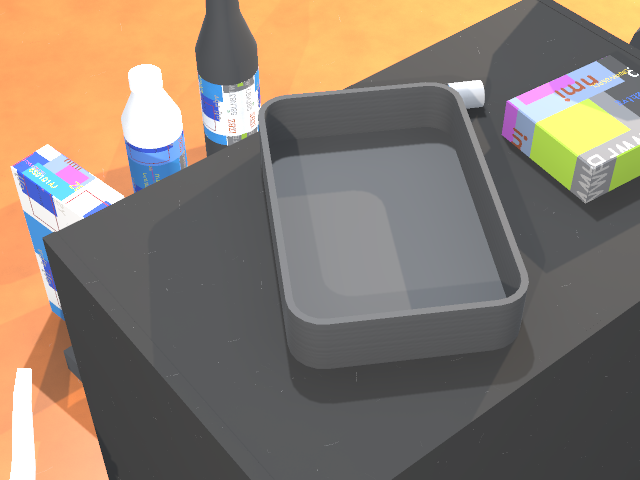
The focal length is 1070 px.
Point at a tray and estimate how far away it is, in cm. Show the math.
Position in the image: (386, 227)
Endpoints: (272, 235), (503, 209)
Span in the image = sqrt((503 - 272)^2 + (235 - 209)^2) = 232 px
True span ≈ 13.1 cm
Depth = focal length * true span / span in the image = 1070 * 13.1 / 232 = 60.4 cm
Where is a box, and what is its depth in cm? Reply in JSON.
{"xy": [581, 127], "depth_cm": 66.7}
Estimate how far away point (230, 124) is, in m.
1.057
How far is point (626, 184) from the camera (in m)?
0.673
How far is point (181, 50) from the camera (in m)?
1.261
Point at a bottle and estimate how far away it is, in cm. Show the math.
Position in the image: (152, 129)
Endpoints: (123, 131), (181, 121)
Span in the image = sqrt((181 - 123)^2 + (131 - 121)^2) = 59 px
True span ≈ 5.4 cm
Depth = focal length * true span / span in the image = 1070 * 5.4 / 59 = 97.9 cm
